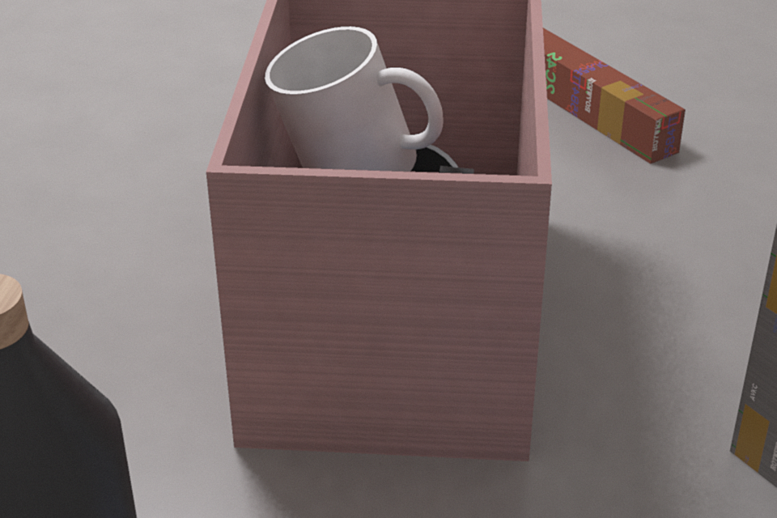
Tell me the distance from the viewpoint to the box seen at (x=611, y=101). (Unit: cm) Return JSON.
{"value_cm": 119.0}
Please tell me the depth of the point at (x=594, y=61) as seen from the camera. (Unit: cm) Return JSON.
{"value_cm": 123.7}
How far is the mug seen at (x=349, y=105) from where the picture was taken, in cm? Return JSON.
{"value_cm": 84.9}
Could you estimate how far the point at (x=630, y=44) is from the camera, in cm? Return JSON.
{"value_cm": 137.1}
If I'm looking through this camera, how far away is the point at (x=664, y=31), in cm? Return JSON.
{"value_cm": 139.6}
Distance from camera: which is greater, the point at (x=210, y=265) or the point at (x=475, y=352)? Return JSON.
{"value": "point at (x=210, y=265)"}
